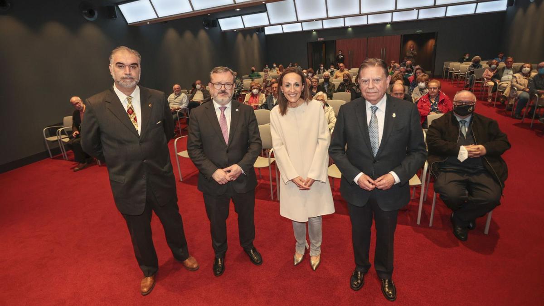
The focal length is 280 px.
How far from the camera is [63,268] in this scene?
9.80ft

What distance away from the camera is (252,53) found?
1858 cm

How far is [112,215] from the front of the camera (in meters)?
4.01

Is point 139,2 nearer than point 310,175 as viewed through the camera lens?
No

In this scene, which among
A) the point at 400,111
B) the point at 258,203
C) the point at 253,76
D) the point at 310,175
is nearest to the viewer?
the point at 400,111

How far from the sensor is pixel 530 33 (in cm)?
1209

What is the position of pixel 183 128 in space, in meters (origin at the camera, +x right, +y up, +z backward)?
(-2.71, 0.74, -8.73)

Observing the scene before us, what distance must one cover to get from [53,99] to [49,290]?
6258 millimetres

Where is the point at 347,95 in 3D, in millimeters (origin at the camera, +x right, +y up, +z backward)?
(1770, 1339, -6652)

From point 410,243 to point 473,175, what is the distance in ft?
3.17

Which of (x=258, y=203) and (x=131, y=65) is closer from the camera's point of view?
(x=131, y=65)

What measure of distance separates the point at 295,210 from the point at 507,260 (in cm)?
206

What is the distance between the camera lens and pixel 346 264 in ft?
8.89

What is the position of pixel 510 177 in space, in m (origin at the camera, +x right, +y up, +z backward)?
(3.55, -0.36, -4.23)

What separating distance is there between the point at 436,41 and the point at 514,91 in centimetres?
1138

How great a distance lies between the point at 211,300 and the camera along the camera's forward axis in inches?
94.8

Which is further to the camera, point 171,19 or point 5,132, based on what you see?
point 171,19

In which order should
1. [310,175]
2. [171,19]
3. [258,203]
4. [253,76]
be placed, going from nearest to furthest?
[310,175]
[258,203]
[171,19]
[253,76]

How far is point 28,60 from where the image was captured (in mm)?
6609

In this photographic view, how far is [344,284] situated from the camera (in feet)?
8.09

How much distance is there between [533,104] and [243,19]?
42.2 feet

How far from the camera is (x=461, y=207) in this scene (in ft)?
9.89

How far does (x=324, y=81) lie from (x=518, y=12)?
12.7 metres
